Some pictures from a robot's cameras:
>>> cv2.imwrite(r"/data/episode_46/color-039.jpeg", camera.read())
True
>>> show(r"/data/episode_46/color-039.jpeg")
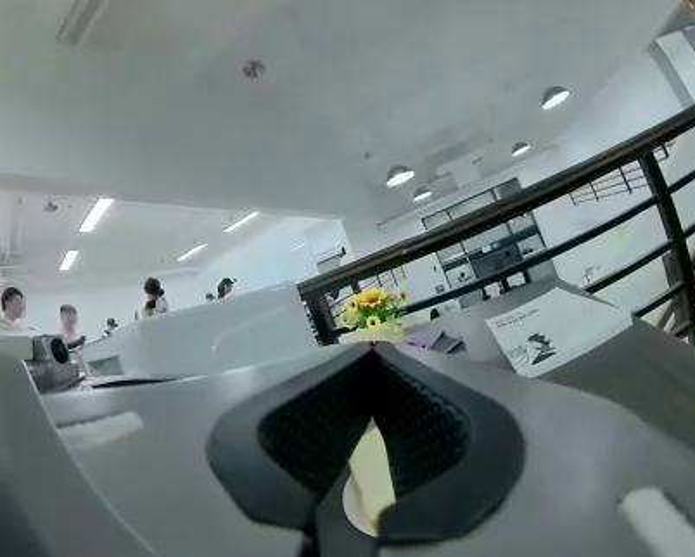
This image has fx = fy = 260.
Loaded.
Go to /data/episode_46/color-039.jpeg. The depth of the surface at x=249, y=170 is 3.09m.
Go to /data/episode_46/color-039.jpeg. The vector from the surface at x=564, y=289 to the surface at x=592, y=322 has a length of 0.21m.
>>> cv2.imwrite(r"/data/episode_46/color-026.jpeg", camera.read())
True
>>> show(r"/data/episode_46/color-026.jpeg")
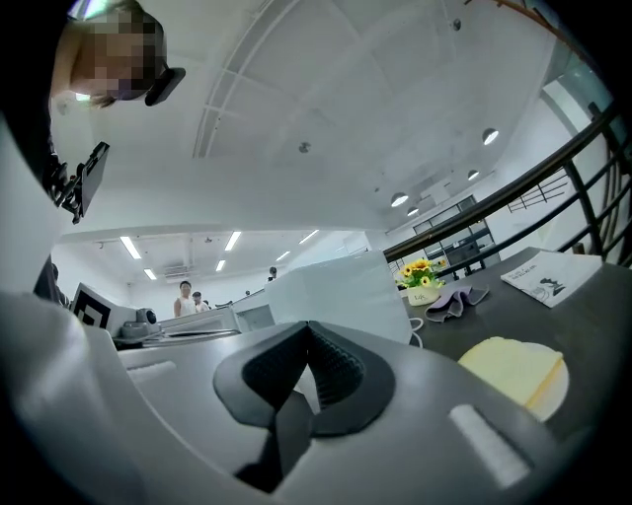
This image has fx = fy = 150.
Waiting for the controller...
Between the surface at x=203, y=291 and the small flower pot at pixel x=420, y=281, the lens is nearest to the small flower pot at pixel x=420, y=281.
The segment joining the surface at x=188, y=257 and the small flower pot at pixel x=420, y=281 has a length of 6.40m.
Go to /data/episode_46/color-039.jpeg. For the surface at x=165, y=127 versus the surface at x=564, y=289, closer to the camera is the surface at x=564, y=289.
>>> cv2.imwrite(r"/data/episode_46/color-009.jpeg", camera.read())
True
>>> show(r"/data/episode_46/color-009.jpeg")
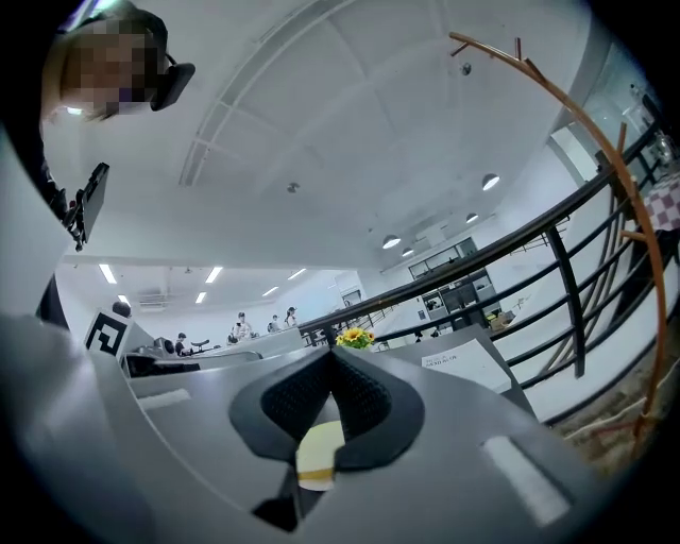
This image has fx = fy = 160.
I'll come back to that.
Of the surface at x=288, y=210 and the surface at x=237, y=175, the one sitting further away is the surface at x=288, y=210.
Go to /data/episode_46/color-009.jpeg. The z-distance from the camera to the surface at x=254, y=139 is 1.85m.
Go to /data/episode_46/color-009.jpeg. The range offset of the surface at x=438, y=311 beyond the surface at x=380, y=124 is 3.94m.
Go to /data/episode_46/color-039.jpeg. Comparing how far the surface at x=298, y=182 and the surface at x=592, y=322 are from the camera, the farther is the surface at x=298, y=182.
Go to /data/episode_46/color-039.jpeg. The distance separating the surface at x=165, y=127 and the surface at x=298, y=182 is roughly 2.25m.
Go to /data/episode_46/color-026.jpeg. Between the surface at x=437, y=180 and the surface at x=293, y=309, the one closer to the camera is the surface at x=293, y=309.
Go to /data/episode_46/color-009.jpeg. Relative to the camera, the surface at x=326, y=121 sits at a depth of 1.97m.
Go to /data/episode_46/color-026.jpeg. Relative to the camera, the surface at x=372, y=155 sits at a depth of 3.35m.
